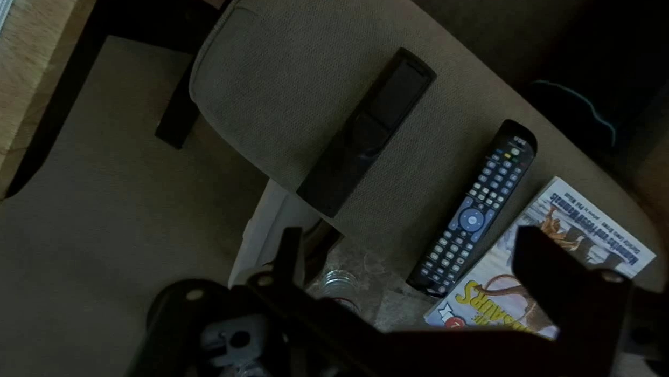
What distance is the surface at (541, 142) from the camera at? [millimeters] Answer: Approximately 443 mm
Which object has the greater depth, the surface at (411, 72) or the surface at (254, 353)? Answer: The surface at (411, 72)
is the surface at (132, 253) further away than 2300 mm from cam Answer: Nope
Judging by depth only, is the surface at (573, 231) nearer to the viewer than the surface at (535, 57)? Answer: Yep
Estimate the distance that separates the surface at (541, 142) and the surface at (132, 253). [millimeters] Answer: Approximately 1185 mm
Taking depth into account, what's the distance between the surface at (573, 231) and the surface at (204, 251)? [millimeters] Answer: Approximately 1024 mm
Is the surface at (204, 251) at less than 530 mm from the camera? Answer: Nope
